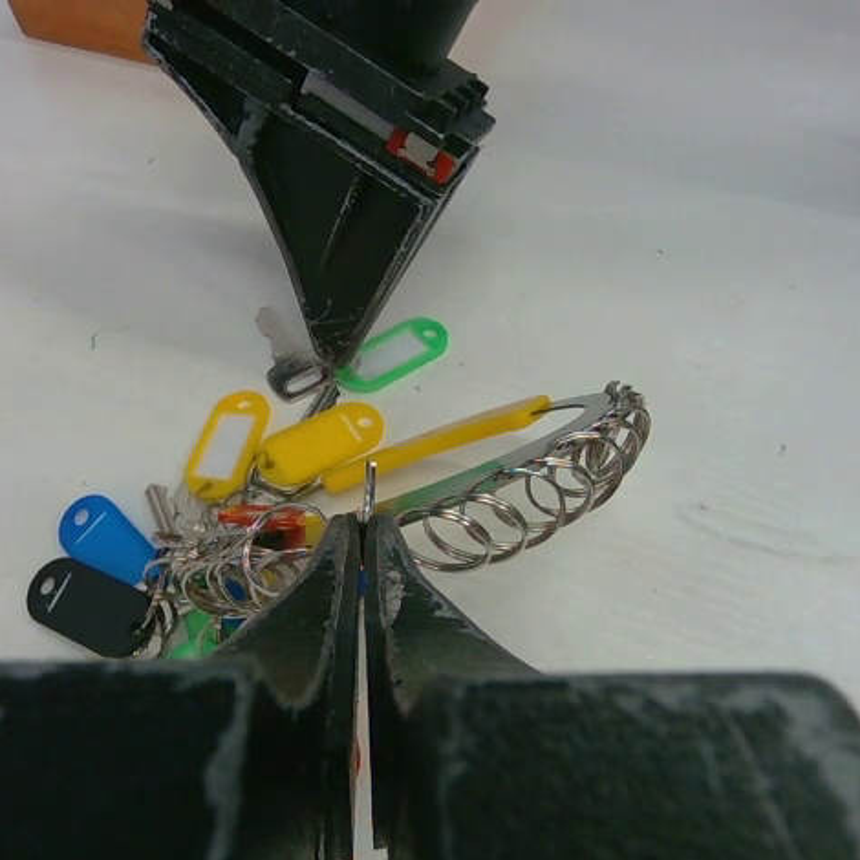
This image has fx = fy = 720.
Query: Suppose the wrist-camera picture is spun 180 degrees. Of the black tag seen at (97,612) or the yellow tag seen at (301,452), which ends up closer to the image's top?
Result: the black tag
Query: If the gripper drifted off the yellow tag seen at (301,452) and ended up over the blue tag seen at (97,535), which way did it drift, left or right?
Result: left
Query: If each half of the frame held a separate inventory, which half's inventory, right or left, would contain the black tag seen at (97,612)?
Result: left
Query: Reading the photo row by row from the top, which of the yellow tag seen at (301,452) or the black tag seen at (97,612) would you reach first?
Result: the yellow tag
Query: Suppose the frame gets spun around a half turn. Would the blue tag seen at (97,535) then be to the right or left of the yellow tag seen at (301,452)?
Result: right
